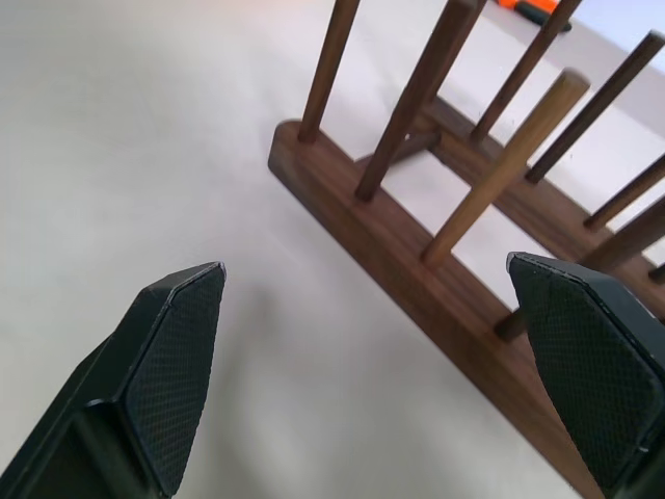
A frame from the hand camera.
Question: The spot at (372, 265) or the spot at (519, 271), farther from camera?
Answer: spot at (372, 265)

Question: Where in the image can you see the rack? It may not be in the frame, in which case answer "null".
Answer: (416, 271)

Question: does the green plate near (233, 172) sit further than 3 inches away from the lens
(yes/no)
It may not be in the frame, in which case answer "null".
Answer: null

Question: If I'm looking through this camera, how far away is the spot at (455, 443) in inches? Just the number.
Answer: 5.2

